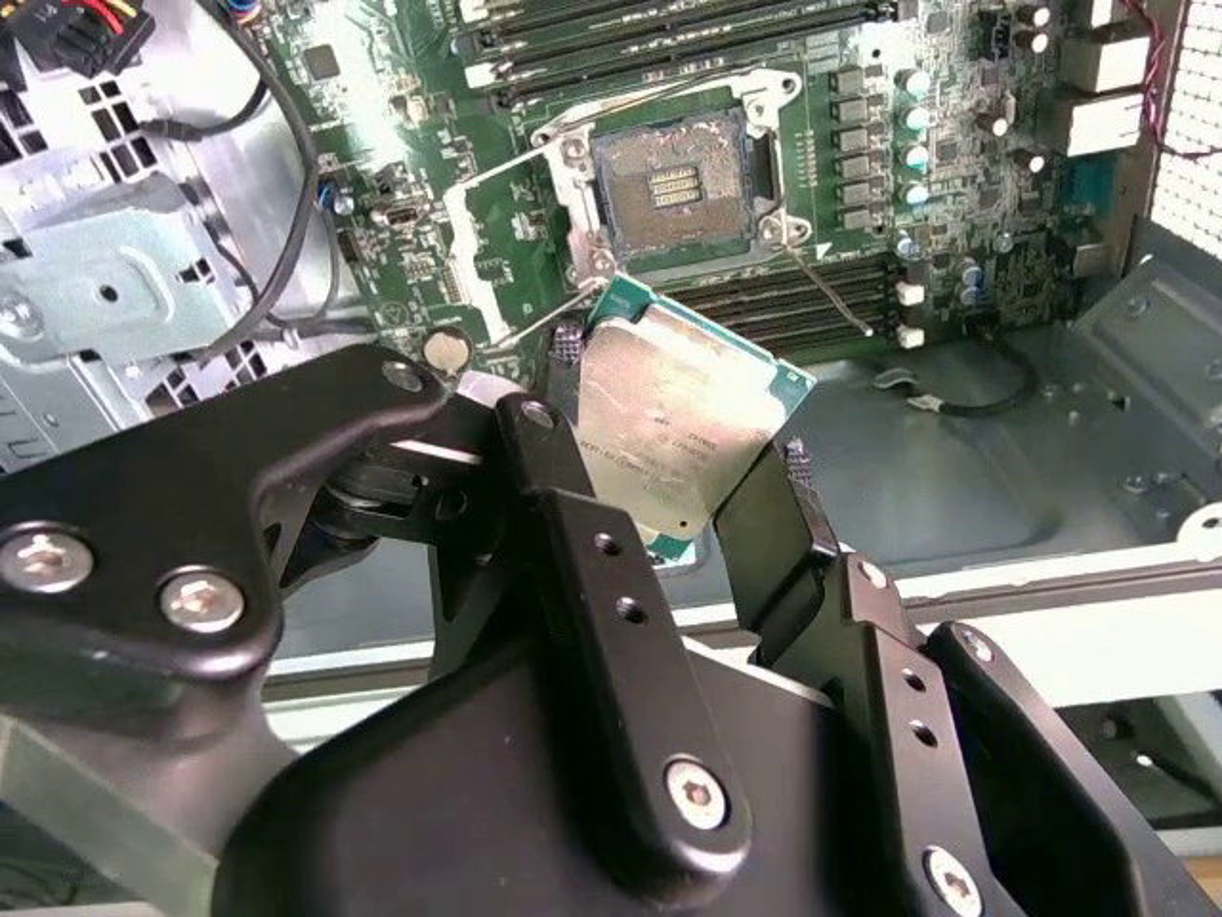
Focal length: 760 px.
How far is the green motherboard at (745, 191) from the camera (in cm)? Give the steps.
Physical span ≈ 30.2 cm
Edges: (338, 191), (1108, 191)
Apparent span = 1108 - 338 = 770 px
Depth = focal length × physical span / apparent span = 760 × 30.2 / 770 = 29.8 cm
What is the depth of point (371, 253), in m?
0.322
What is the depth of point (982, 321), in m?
0.330
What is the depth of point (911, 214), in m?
0.305
